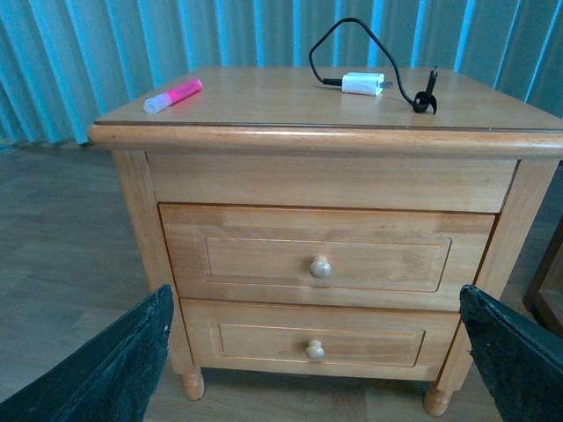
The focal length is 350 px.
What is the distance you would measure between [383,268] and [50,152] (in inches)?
70.50

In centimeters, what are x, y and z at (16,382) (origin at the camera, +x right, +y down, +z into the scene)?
(-48.8, 30.8, 63.8)

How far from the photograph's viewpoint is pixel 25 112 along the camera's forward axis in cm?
160.1

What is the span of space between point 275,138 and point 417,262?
22.0cm

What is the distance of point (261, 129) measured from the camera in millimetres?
326

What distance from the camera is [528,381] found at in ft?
0.248

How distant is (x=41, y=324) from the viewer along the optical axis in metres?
0.755

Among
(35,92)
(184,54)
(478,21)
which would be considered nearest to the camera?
(478,21)

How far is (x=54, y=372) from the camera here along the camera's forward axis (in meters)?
0.065

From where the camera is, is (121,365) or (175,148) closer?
(121,365)

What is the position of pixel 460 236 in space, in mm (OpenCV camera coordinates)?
(196, 24, 382)

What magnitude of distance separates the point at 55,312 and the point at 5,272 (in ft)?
0.831

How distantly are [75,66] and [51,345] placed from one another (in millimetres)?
1237

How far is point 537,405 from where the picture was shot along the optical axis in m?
0.074

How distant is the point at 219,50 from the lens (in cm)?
137.1

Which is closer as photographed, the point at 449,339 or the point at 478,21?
the point at 449,339

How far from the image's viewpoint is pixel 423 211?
1.211 ft

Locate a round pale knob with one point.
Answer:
[321, 267]
